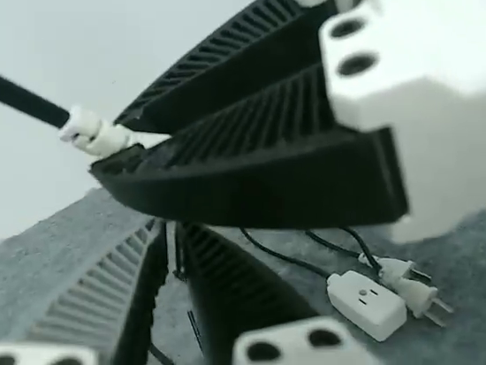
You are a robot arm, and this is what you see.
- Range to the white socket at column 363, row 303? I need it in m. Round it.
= 0.29
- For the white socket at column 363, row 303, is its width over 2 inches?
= No.
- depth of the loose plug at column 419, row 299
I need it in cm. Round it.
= 29
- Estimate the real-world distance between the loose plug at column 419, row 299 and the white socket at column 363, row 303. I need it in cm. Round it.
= 4
